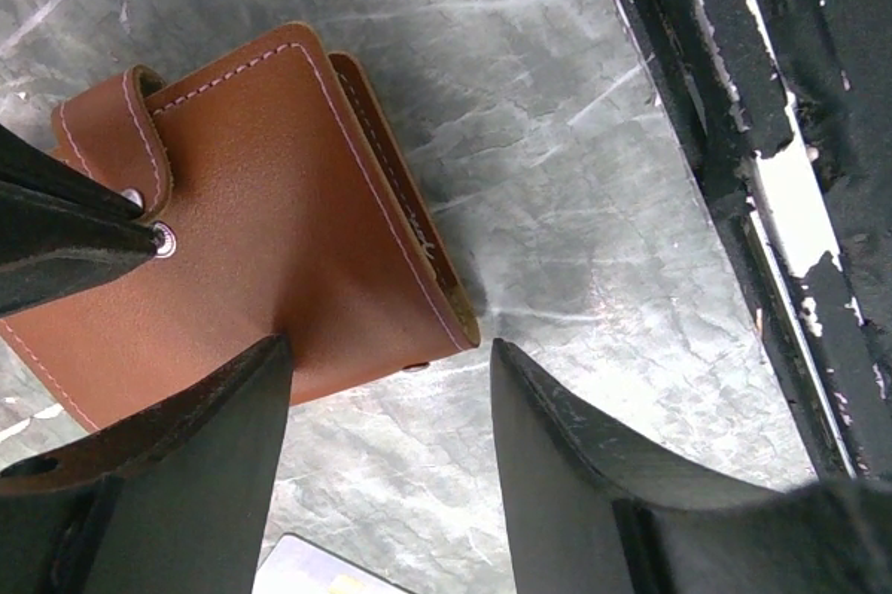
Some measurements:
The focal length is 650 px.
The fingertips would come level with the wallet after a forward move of 0.018 m.
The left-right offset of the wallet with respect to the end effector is 0.027 m to the left.
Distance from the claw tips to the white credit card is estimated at 0.108 m.
